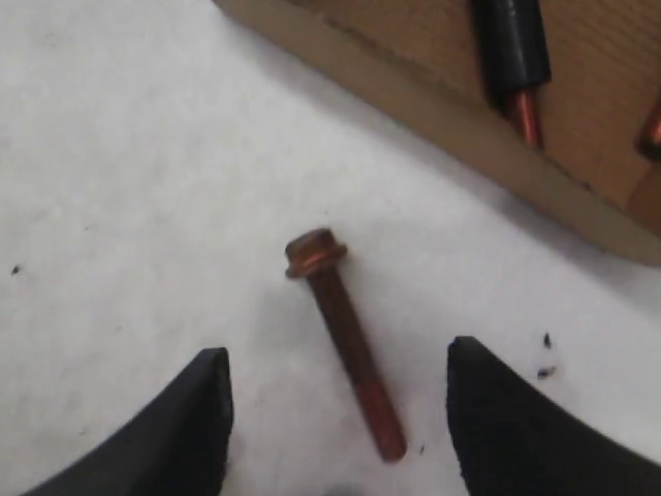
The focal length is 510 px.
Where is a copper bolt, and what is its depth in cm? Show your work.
Position in the image: (345, 341)
Endpoints: (307, 232), (371, 436)
Size in pixels = sqrt((371 - 307)**2 + (436 - 232)**2) = 214 px
Real size ~ 7.2 cm
Depth = focal length * real size / size in pixels = 510 * 7.2 / 214 = 17.2 cm
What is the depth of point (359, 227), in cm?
16.6
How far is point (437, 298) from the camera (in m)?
0.169
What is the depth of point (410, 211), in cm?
16.7
